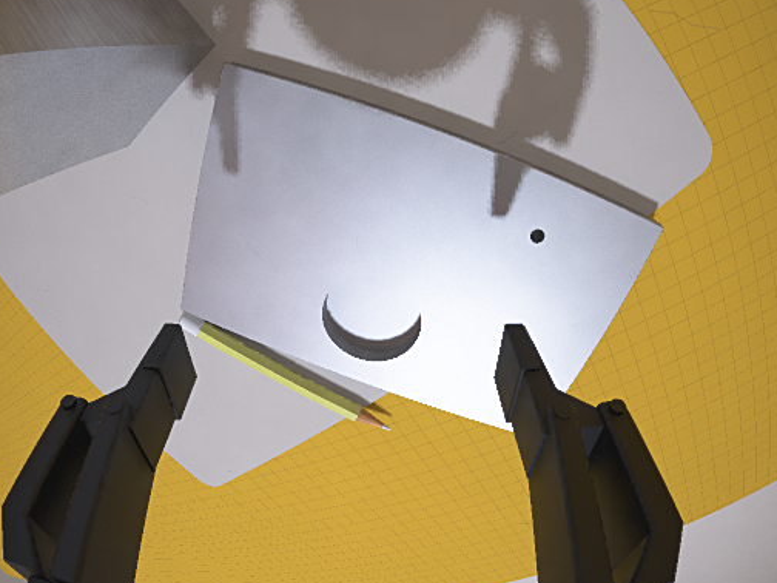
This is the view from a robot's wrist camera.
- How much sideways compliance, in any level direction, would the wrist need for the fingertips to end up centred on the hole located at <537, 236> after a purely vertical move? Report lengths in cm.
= 6.8
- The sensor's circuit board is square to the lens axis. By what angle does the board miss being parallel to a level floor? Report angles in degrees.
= 28
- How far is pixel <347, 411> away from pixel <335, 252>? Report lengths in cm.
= 8.6
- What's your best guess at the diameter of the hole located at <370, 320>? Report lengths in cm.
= 4.4
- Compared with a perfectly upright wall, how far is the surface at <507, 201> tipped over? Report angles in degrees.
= 90
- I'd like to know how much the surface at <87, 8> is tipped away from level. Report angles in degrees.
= 90
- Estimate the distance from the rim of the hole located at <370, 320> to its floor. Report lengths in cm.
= 0.9
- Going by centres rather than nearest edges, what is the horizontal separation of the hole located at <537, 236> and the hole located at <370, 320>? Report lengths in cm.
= 7.8
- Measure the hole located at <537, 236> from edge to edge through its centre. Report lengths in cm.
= 0.6
